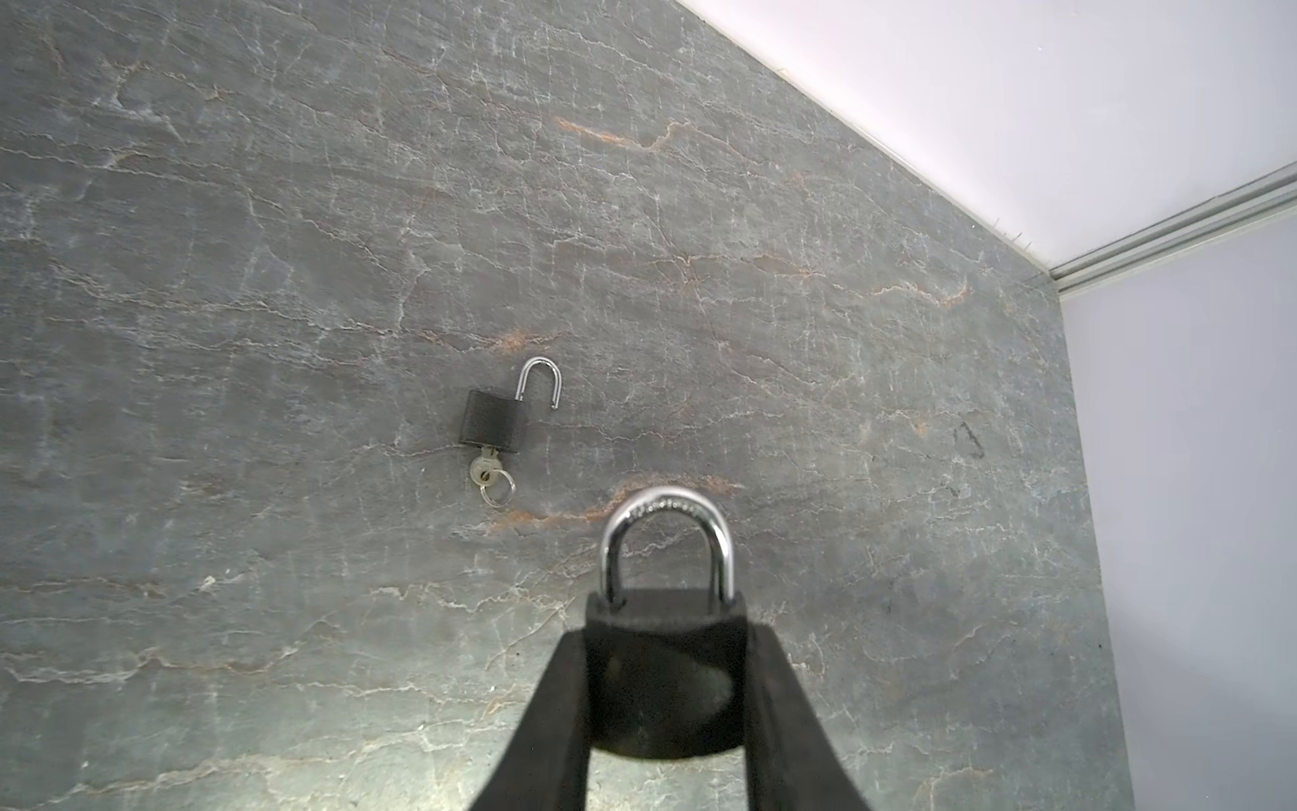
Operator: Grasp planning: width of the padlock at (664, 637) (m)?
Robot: 0.031
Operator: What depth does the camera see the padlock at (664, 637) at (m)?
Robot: 0.083
